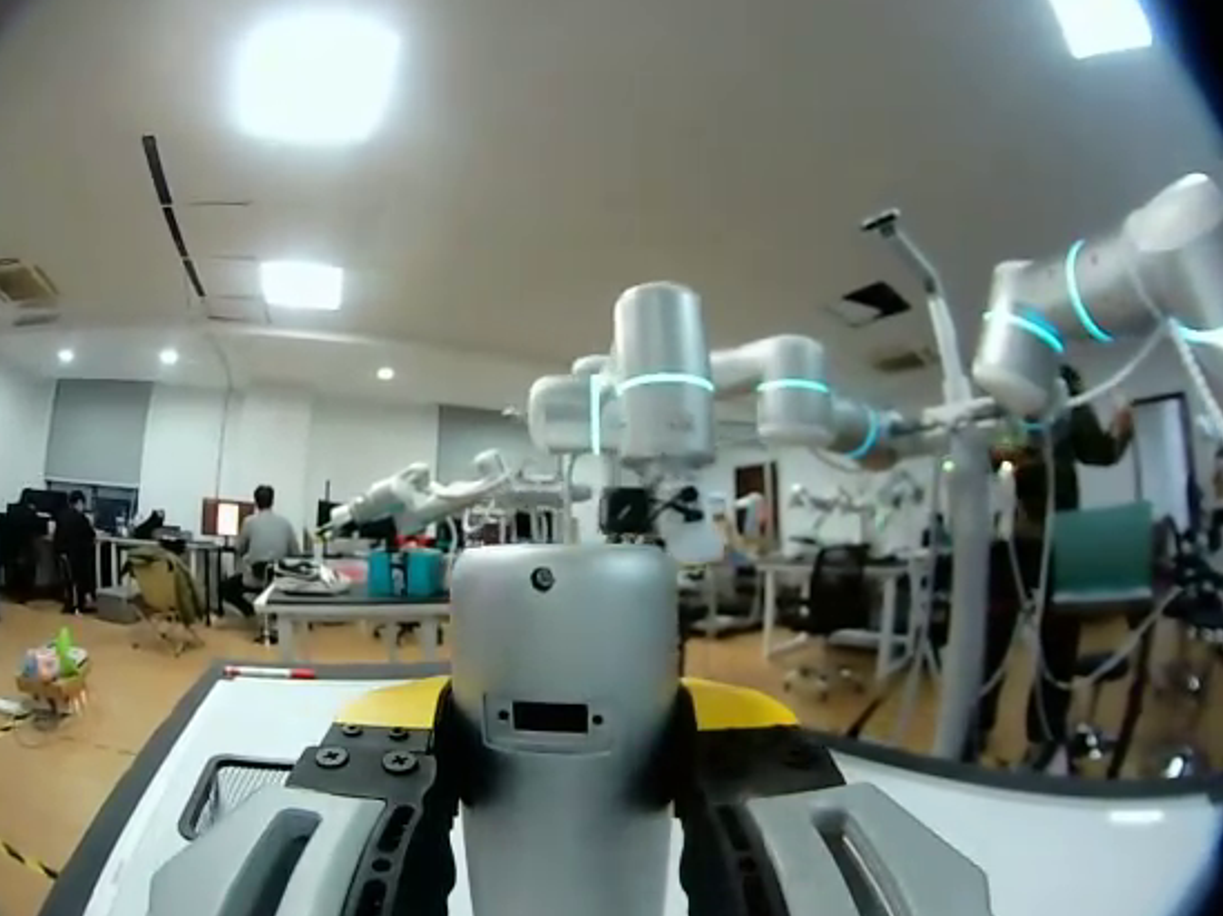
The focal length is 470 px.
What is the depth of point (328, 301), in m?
2.95
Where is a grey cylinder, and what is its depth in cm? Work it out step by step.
Location: (660, 339)
Endpoints: (617, 377), (709, 374)
Apparent size = √((709 - 617)² + (377 - 374)²) = 92 px
Real size ≈ 9.1 cm
Distance from the camera = focal length · real size / apparent size = 470 · 9.1 / 92 = 46.5 cm
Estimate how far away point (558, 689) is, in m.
0.08
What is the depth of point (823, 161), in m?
1.58
